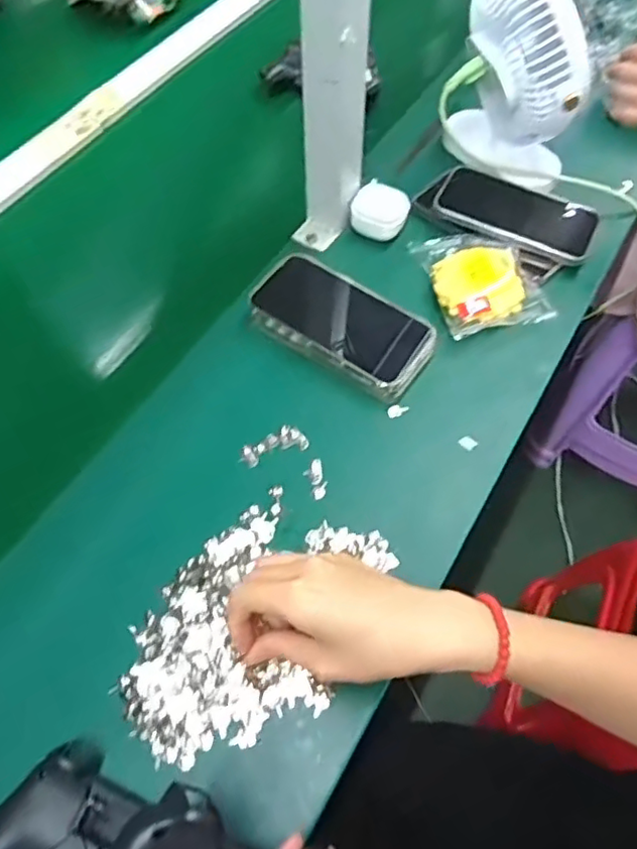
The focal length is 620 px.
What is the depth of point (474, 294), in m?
0.569
